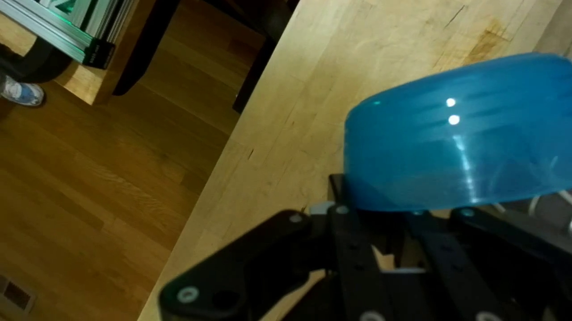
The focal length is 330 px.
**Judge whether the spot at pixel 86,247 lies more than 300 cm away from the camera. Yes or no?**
No.

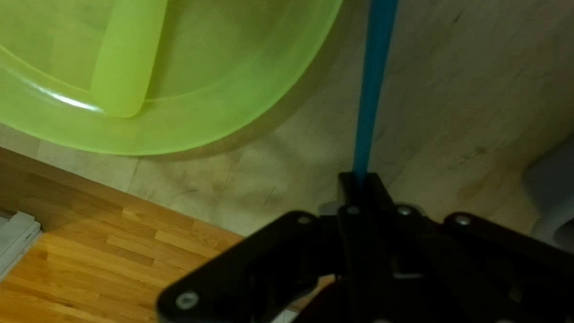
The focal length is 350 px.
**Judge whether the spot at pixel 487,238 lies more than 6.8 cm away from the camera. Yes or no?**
Yes.

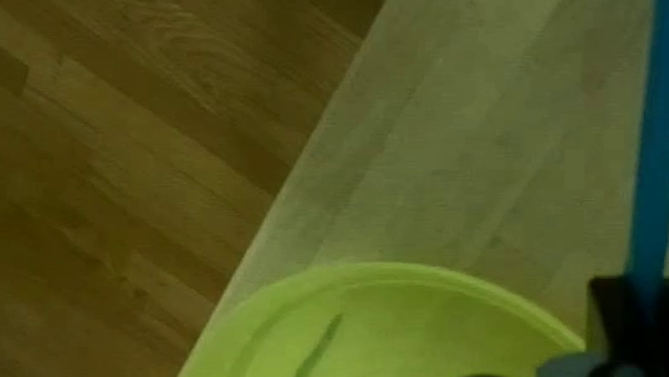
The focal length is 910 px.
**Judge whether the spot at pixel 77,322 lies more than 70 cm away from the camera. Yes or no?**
Yes.

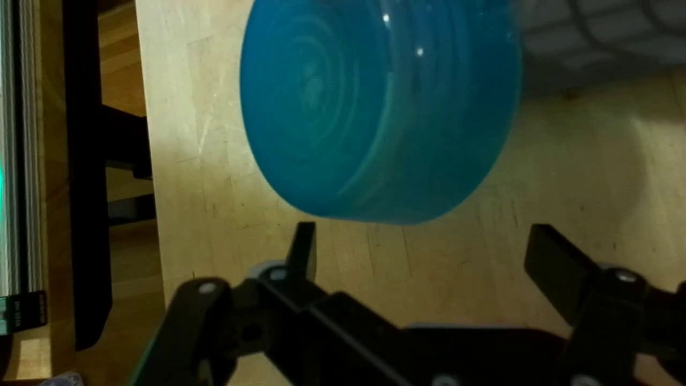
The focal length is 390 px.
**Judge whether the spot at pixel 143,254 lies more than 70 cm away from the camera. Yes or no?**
Yes.

